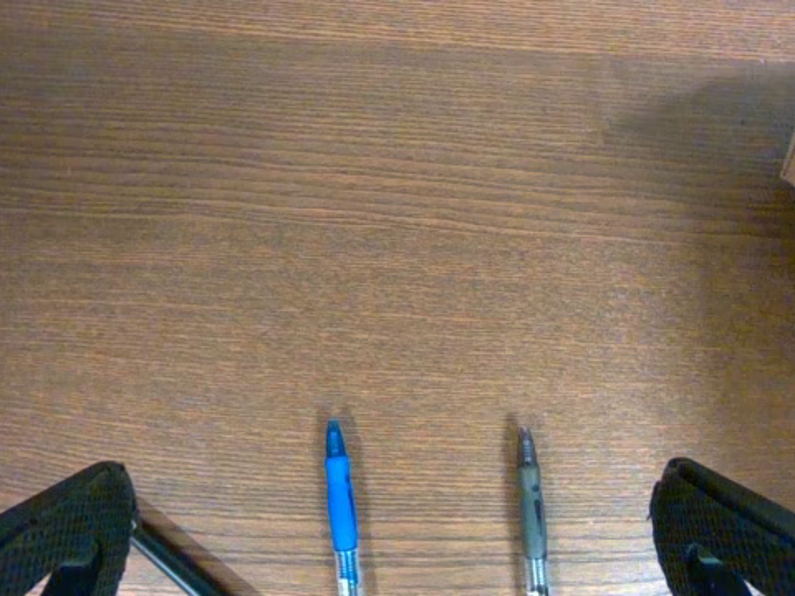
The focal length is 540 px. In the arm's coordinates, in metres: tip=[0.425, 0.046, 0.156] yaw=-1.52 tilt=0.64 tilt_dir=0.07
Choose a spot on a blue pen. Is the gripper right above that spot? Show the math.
Blue pen: at (337, 464)
Going straight down, the gripper lands at: (405, 432)
Error right in the picture ~ -0.032 m
Error up in the picture ~ -0.014 m
Picture right, in the arm's axes = (cos(yaw), sin(yaw)) = (cos(-1.52), sin(-1.52)) = (0.051, -0.999)
Picture up, in the arm's axes = (-sin(yaw), cos(yaw)) = (0.999, 0.051)
Move = error right * picture right + error up * picture up = -0.032 * (0.051, -0.999) + (-0.014) * (0.999, 0.051) = (-0.016, 0.031) m
Target = tip + move = (0.425, 0.046) + (-0.016, 0.031) = (0.409, 0.077) m
Length of the move = sqrt((-0.016)**2 + 0.031**2) = 0.035 m
Lined up (within 0.02 m)? 0.035 >= 0.02, so no
